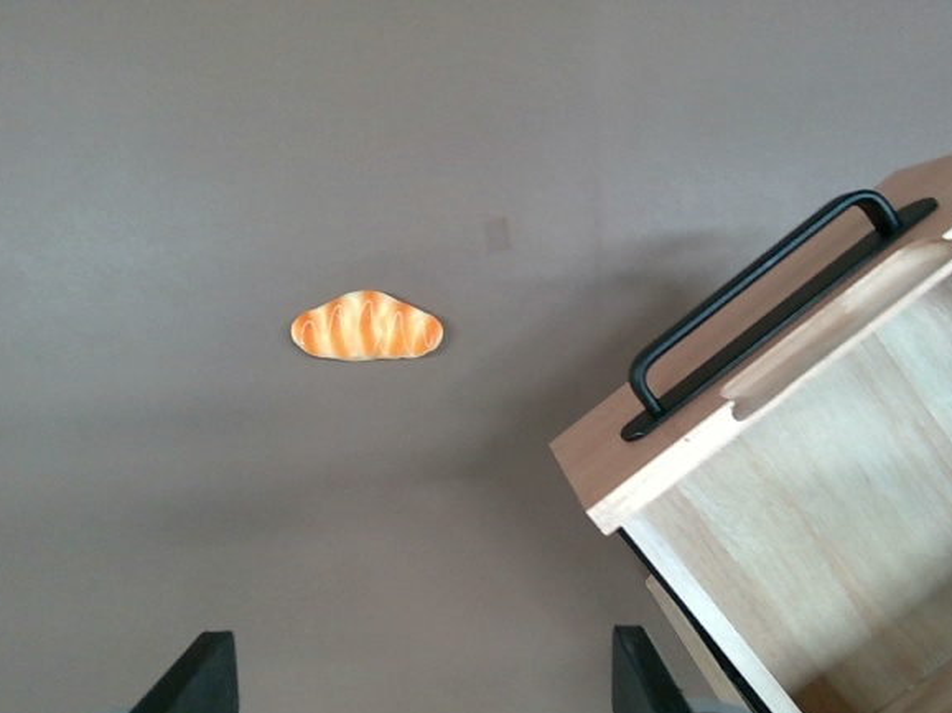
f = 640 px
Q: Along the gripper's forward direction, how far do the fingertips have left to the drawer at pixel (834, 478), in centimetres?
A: around 24.7 cm
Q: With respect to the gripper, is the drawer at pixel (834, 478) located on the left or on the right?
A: right
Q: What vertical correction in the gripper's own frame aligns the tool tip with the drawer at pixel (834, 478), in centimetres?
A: down 3.7 cm
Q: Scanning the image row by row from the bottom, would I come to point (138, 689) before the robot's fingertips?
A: yes
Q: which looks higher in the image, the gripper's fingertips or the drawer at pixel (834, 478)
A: the drawer at pixel (834, 478)
